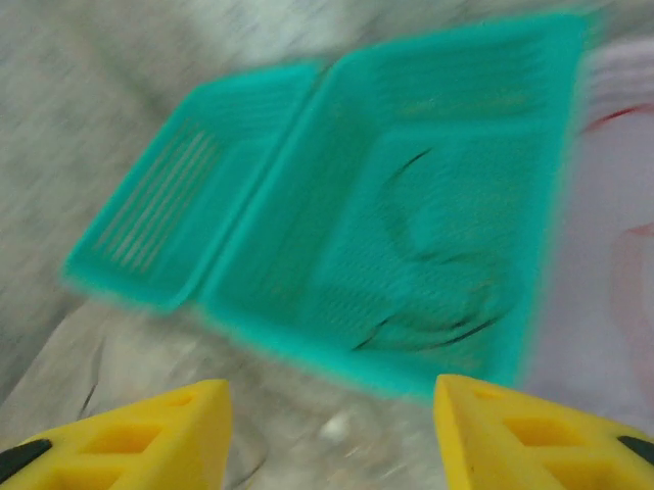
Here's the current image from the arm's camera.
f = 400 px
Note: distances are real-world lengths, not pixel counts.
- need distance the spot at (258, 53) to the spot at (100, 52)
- around 31.7 cm
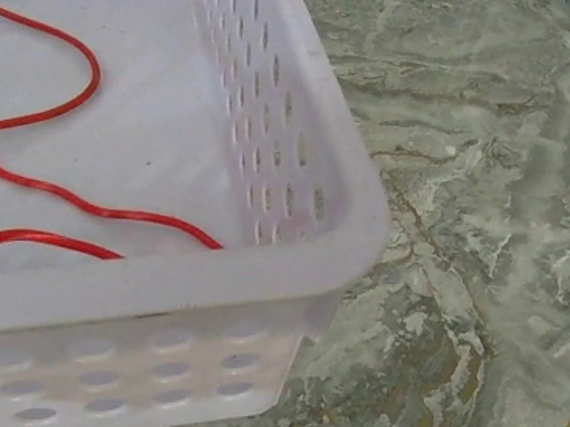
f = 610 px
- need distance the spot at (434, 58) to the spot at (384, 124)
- around 6.1 cm
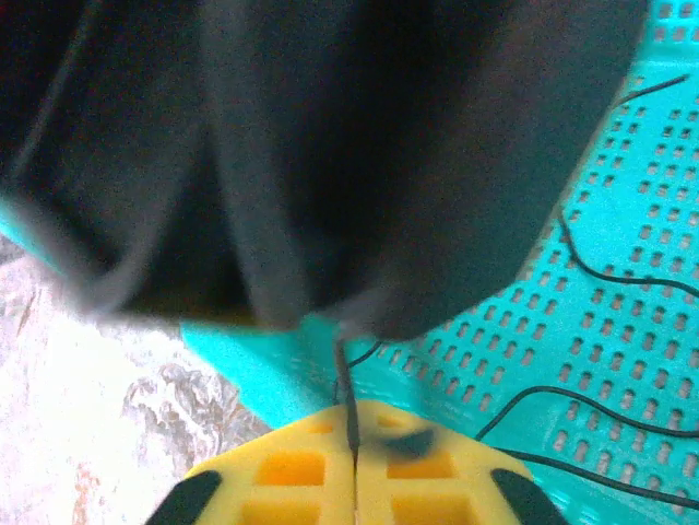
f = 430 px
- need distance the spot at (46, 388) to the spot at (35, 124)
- around 38.8 cm
